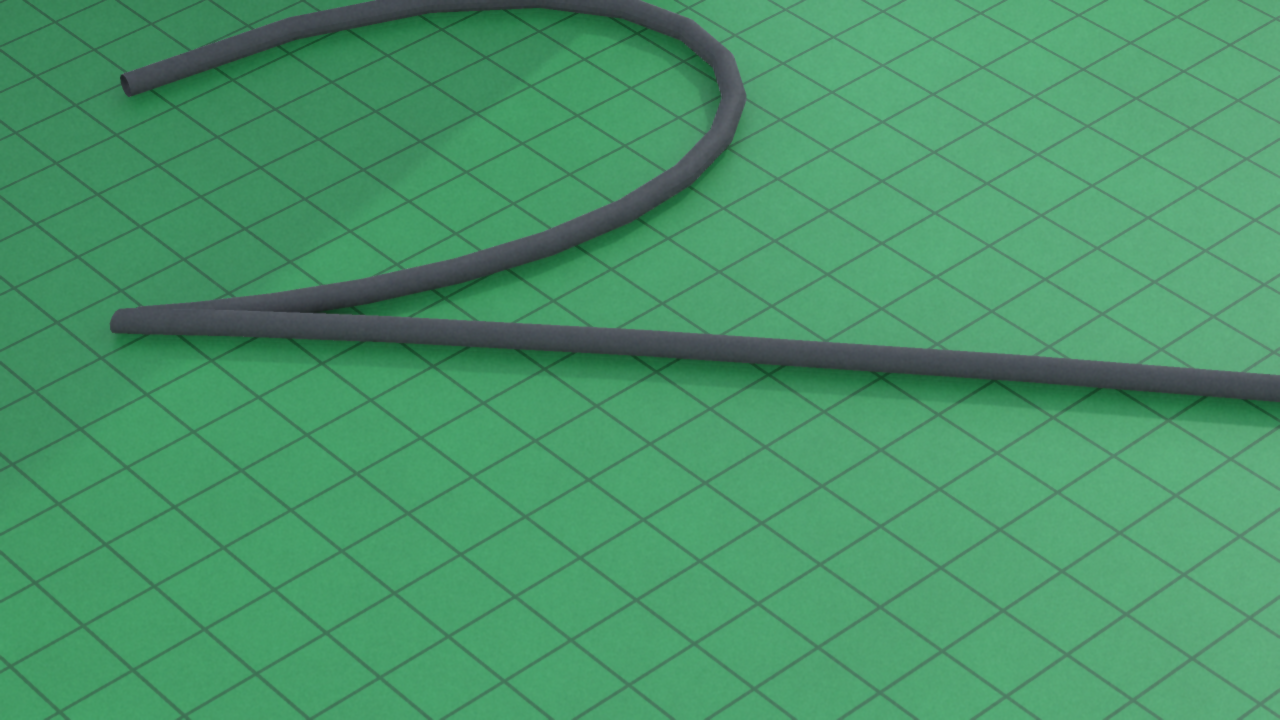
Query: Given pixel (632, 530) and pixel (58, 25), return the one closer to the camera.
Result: Pretty sure it's pixel (632, 530).
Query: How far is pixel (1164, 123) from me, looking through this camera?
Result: I'd say 23.1 inches.
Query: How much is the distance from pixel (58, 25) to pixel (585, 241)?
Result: Close to 4.7 inches.
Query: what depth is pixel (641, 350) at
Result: Roughly 21.1 inches from the viewpoint.
